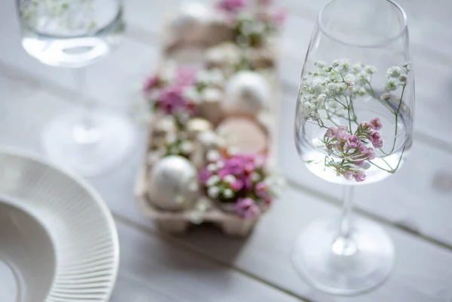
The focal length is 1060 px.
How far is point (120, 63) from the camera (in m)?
1.018
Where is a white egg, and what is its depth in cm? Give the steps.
Location: (172, 183)
Endpoints: (168, 209), (177, 155)
Span in the image = √((177 - 168)² + (209 - 155)²) = 55 px
Physical span ≈ 4.4 cm
Depth = focal length × physical span / span in the image = 1060 × 4.4 / 55 = 84.8 cm
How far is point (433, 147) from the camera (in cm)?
93.9
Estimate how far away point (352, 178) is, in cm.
75.0
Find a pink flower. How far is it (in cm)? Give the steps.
Location: (174, 101)
Endpoints: (160, 93), (194, 110)
Span in the image = √((194 - 160)² + (110 - 93)²) = 38 px
Physical span ≈ 3.4 cm
Depth = focal length × physical span / span in the image = 1060 × 3.4 / 38 = 94.8 cm
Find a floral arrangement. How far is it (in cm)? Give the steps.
Location: (339, 103)
Endpoints: (340, 60), (363, 180)
Span in the image = √((363 - 340)² + (180 - 60)²) = 122 px
Physical span ≈ 8.4 cm
Depth = focal length × physical span / span in the image = 1060 × 8.4 / 122 = 73.0 cm
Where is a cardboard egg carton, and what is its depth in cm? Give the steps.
Location: (215, 118)
Endpoints: (186, 231), (227, 29)
Span in the image = √((227 - 186)² + (231 - 29)²) = 206 px
Physical span ≈ 17.1 cm
Depth = focal length × physical span / span in the image = 1060 × 17.1 / 206 = 88.0 cm
